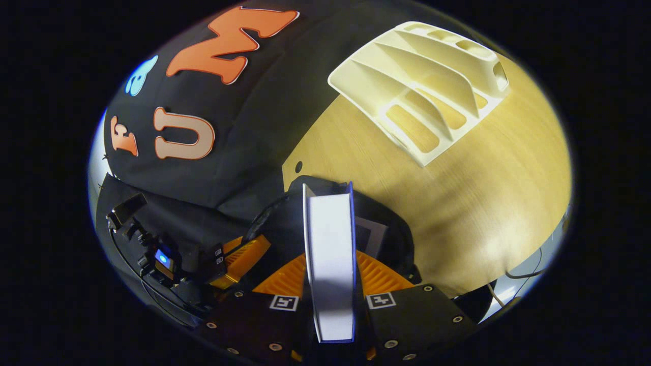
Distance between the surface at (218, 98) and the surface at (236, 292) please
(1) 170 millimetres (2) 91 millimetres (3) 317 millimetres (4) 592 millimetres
(4)
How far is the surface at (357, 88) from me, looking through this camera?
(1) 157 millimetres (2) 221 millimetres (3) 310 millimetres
(3)
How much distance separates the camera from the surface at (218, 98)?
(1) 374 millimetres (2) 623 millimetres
(1)
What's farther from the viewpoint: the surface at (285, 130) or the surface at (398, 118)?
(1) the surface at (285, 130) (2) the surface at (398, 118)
(1)
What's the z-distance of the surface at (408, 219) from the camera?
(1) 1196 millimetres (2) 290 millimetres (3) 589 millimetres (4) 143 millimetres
(2)
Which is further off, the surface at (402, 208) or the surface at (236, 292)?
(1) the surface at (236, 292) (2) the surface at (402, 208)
(2)
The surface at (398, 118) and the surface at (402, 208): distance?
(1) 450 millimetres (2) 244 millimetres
(2)
